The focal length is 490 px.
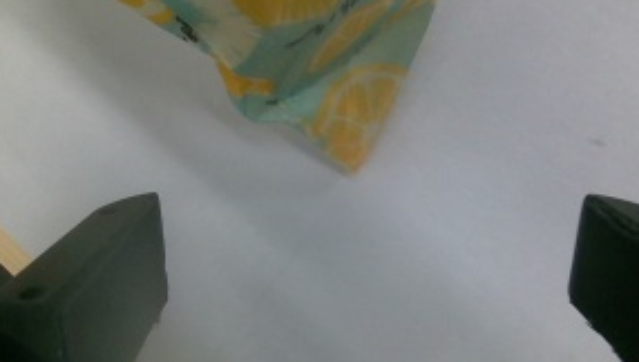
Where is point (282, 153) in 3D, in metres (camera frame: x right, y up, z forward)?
(-0.016, 0.012, 0.209)

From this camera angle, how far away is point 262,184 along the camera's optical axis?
0.688 feet

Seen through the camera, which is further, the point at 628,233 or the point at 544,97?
the point at 544,97

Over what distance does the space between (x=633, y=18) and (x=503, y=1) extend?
54mm

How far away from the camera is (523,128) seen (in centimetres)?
20.4

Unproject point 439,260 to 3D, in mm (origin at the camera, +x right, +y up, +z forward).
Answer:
(51, -34, 208)

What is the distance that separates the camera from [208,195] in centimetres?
21.1

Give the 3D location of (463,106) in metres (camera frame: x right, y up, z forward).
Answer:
(0.061, 0.032, 0.205)

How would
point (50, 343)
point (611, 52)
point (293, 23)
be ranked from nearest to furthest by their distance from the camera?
1. point (50, 343)
2. point (293, 23)
3. point (611, 52)

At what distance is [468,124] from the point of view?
0.20 meters

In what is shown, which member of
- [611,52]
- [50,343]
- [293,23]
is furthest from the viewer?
[611,52]

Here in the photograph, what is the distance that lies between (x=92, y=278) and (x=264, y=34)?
0.226 feet

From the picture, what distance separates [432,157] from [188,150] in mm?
104

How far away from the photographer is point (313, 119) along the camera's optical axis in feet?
0.57

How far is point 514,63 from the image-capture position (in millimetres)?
203

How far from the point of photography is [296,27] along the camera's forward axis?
0.12 m

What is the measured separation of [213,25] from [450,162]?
12.8 cm

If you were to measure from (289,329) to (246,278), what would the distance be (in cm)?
2.9

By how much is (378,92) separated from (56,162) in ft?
0.47

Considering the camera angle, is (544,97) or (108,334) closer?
(108,334)

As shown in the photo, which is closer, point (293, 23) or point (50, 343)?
point (50, 343)

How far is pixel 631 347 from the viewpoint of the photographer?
81 mm

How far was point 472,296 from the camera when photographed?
0.21 m
